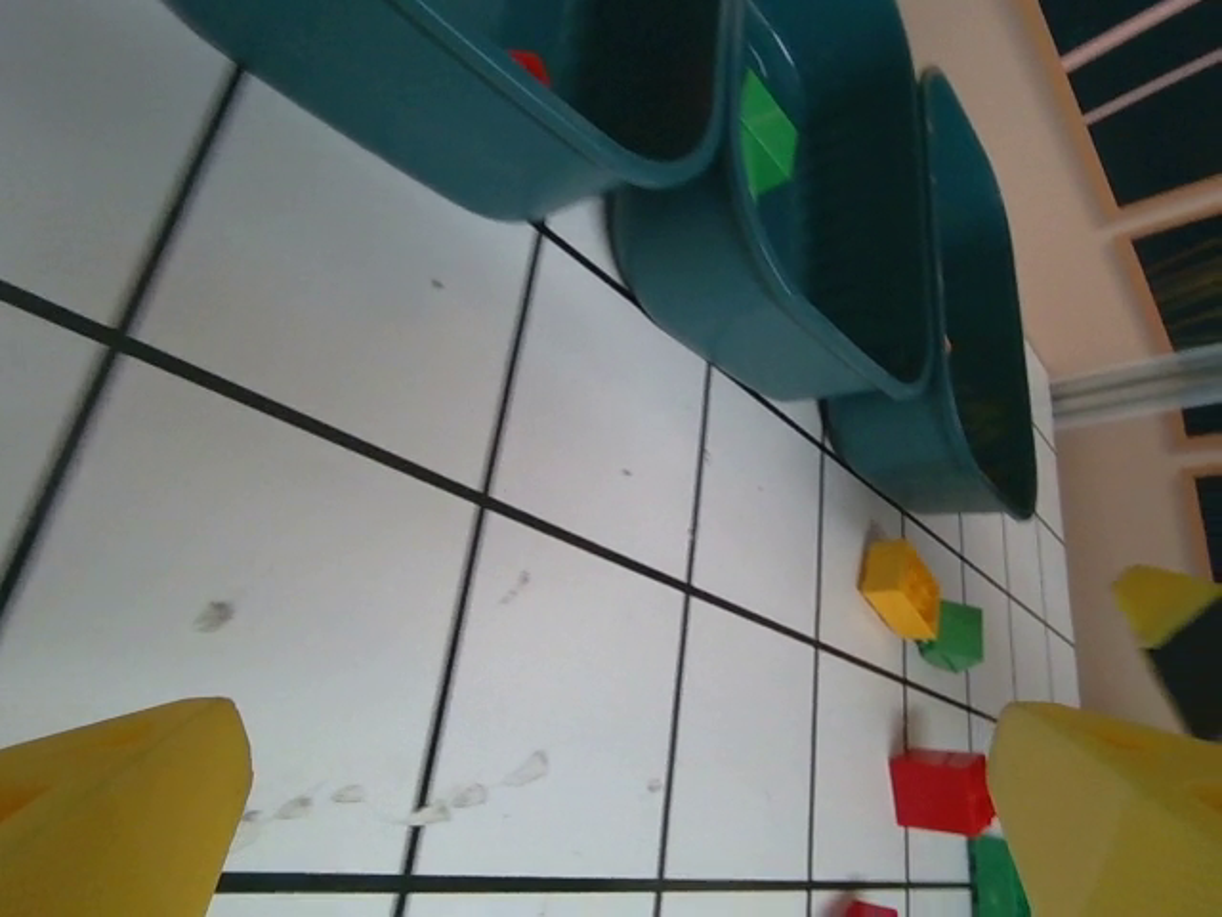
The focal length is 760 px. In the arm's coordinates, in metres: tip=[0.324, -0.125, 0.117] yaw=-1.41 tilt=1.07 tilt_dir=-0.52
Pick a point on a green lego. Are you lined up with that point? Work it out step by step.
Green lego: at (957, 648)
Going straight down, the gripper lands at: (241, 715)
Gap right in the image ≈ 0.384 m
Gap up in the image ≈ 0.028 m
Image right, in the arm's axes = (cos(yaw), sin(yaw)) = (cos(-1.41), sin(-1.41)) = (0.160, -0.987)
Image up, in the arm's axes = (-sin(yaw), cos(yaw)) = (0.987, 0.160)
Move = gap right × image right + gap up × image up = 0.384 × (0.160, -0.987) + 0.028 × (0.987, 0.160) = (0.089, -0.375) m
New position = tip + move = (0.324, -0.125) + (0.089, -0.375) = (0.413, -0.500) m
Distance to move = √(0.089² + (-0.375)²) = 0.385 m
Lined up (within 0.02 m)? 0.385 ≥ 0.02, so no
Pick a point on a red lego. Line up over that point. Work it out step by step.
Red lego: at (940, 788)
Going straight down, the gripper lands at: (241, 715)
Gap right in the image ≈ 0.332 m
Gap up in the image ≈ -0.041 m
Image right, in the arm's axes = (cos(yaw), sin(yaw)) = (cos(-1.41), sin(-1.41)) = (0.160, -0.987)
Image up, in the arm's axes = (-sin(yaw), cos(yaw)) = (0.987, 0.160)
Move = gap right × image right + gap up × image up = 0.332 × (0.160, -0.987) + (-0.041) × (0.987, 0.160) = (0.013, -0.334) m
New position = tip + move = (0.324, -0.125) + (0.013, -0.334) = (0.337, -0.459) m
Distance to move = √(0.013² + (-0.334)²) = 0.334 m
Lined up already (within 0.02 m)? 0.334 ≥ 0.02, so no
